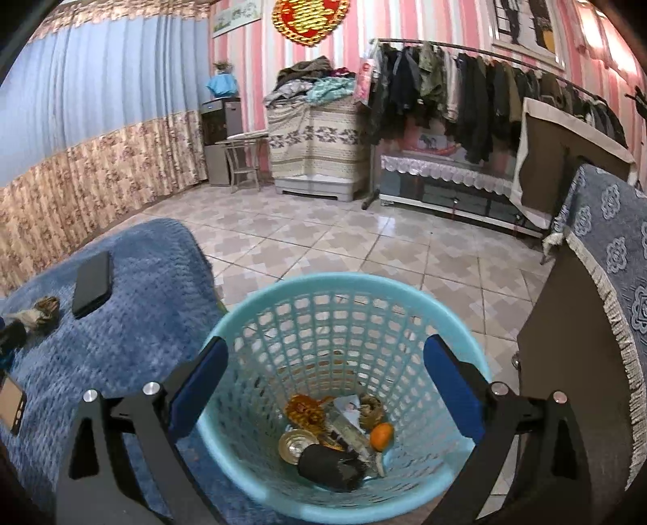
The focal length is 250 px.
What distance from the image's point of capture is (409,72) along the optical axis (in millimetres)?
1221

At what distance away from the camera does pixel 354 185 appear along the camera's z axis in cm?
195.0

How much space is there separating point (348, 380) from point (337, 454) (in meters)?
0.132

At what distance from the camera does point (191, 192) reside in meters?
2.516

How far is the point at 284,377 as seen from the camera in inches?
12.63

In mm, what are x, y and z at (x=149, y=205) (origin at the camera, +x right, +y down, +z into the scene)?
(-1971, -668, 2221)

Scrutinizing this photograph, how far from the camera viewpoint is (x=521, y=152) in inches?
41.53

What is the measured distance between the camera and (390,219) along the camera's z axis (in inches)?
66.75

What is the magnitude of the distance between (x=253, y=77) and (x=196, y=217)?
1712mm

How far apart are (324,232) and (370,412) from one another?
1267mm

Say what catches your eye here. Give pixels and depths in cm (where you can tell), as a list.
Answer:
- light-blue mesh basket [251, 323]
- cloth-covered cabinet [599, 323]
- clothes rack [465, 89]: 110.2 cm
- tin lid [295, 442]: 30.4 cm
- dark can [328, 465]: 24.1 cm

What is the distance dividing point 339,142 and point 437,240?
3.314ft

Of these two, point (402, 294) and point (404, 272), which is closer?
point (402, 294)

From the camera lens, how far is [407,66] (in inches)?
47.40

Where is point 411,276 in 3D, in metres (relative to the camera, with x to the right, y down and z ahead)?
(0.412, 0.052, 1.142)

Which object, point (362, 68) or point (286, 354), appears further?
point (362, 68)

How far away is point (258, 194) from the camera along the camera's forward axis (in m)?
2.250

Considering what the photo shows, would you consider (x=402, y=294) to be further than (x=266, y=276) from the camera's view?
No
